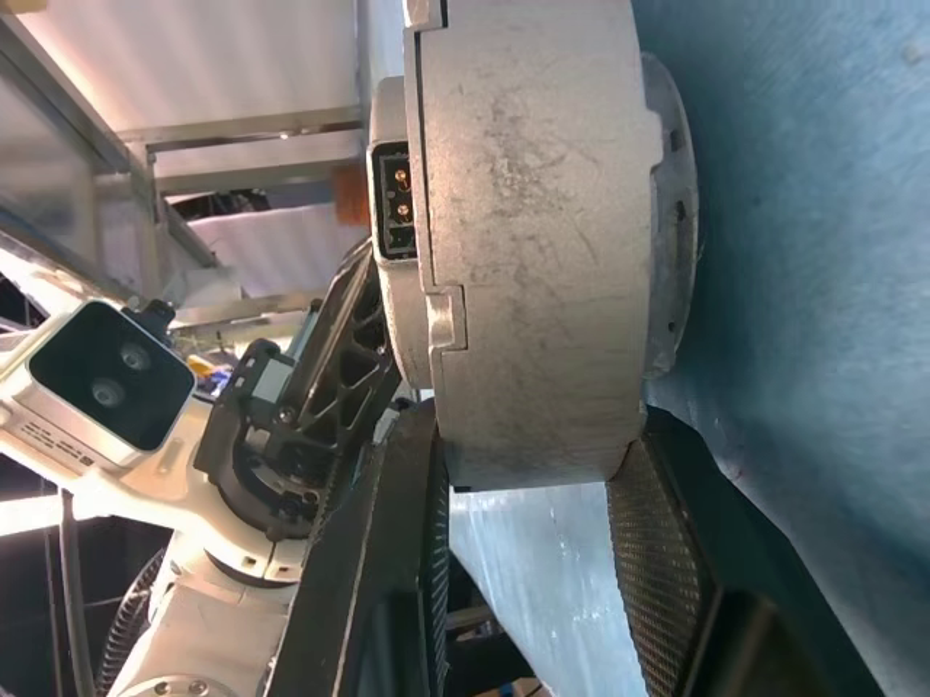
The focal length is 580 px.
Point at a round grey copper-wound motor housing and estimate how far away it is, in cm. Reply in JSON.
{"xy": [538, 286], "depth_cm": 6.8}
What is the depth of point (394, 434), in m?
0.080
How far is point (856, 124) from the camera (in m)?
0.067
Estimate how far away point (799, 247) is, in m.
0.077
